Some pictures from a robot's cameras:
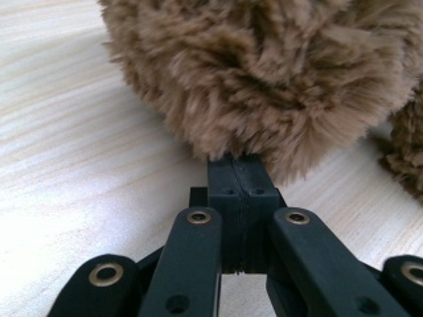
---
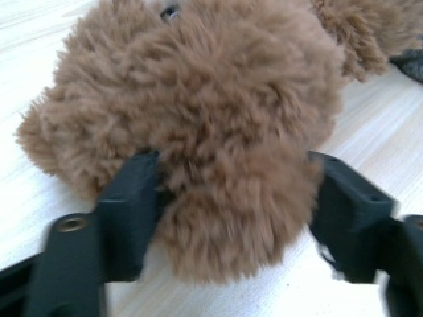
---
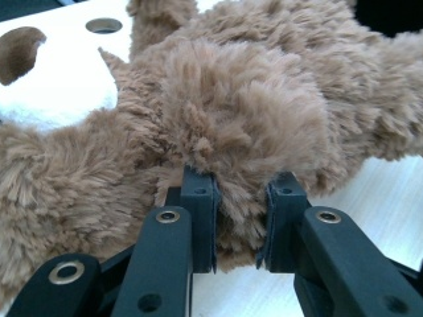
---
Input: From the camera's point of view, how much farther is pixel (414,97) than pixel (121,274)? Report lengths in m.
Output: Around 0.057 m deeper.
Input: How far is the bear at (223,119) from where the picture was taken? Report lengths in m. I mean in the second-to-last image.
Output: 0.089 m.
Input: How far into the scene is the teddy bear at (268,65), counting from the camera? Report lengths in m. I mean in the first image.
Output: It's roughly 0.081 m from the lens.
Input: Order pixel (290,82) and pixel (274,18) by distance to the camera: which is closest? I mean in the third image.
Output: Pixel (290,82) is nearer the lens.
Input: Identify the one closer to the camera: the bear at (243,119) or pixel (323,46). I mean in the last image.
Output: It looks like the bear at (243,119) is nearer.
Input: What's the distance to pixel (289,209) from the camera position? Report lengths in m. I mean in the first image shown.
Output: Its depth is about 0.076 m.
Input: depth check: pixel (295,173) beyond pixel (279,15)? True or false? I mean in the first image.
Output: true
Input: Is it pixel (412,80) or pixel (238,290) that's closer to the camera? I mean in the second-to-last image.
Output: Pixel (238,290), by the look of it.
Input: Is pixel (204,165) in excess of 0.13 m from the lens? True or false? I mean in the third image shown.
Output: false
